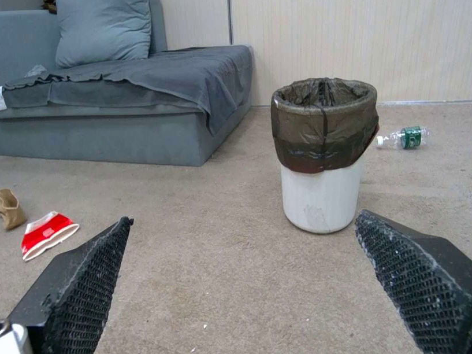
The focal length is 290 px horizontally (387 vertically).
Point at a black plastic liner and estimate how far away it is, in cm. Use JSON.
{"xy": [323, 118], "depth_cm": 63.3}
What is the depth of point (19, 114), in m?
1.424
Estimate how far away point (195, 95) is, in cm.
107.1
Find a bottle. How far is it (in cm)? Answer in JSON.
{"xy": [412, 137], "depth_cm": 107.6}
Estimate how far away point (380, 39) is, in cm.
146.9
